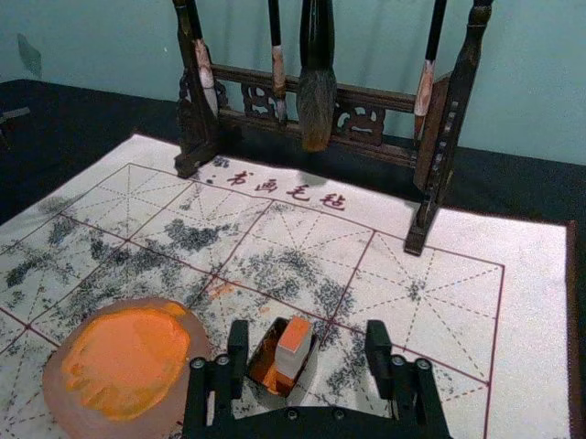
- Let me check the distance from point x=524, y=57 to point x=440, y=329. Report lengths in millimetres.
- 260 mm.
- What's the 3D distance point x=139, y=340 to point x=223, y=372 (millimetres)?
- 121 mm.
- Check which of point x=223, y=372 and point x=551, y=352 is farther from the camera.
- Point x=551, y=352.
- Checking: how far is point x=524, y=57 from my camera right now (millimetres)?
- 322 mm.
